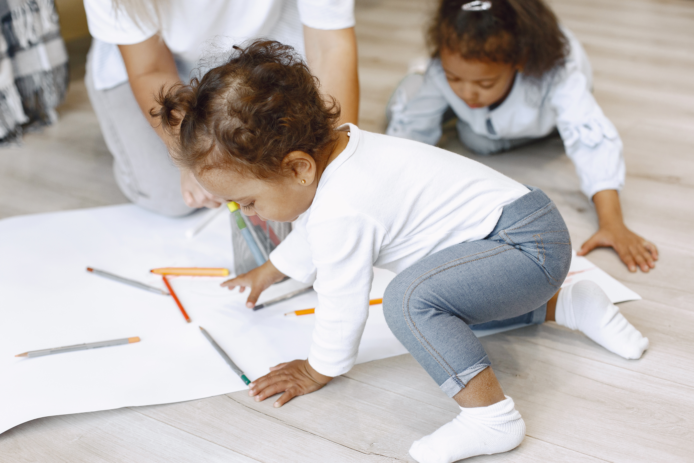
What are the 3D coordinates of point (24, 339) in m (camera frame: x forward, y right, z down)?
(0.86, -0.47, 0.16)

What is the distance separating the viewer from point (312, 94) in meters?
0.66

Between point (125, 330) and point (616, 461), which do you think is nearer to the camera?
point (616, 461)

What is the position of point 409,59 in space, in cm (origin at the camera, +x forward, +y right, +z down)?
(200, 21, -58)

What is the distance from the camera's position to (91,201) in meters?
1.24

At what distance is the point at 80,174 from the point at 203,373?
0.75 meters

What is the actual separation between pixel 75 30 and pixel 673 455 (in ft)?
6.52

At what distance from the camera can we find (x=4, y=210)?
1.21 metres

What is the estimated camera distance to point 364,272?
678 millimetres

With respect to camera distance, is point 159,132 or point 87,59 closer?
point 159,132

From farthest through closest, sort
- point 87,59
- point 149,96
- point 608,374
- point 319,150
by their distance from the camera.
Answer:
point 87,59
point 149,96
point 608,374
point 319,150

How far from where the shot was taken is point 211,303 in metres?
0.94

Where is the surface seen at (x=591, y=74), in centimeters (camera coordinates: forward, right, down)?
(146, 61, -39)

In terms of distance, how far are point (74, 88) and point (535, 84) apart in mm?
1341

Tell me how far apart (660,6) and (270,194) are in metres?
2.49

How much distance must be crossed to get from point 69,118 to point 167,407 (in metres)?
1.12

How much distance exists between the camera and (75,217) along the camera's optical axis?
1.15 m

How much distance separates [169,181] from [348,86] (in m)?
0.41

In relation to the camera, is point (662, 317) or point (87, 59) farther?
point (87, 59)

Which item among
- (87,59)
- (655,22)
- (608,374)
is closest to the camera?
(608,374)

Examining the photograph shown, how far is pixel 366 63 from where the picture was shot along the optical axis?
6.42 ft

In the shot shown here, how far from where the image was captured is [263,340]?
2.83 ft

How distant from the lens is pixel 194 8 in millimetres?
1005
